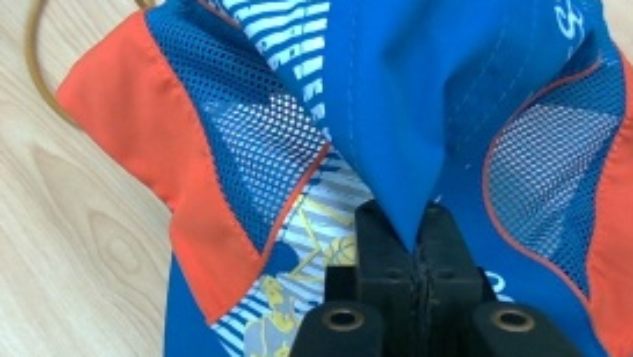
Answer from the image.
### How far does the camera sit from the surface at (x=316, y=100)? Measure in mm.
98 millimeters

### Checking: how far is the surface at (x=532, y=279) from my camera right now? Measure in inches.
5.0 inches

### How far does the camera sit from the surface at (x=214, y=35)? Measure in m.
0.130 meters

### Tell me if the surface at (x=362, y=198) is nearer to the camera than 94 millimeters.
No

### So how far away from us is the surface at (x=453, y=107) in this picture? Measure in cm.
11.5 centimeters

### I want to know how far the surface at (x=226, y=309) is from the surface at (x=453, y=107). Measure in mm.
79 millimeters

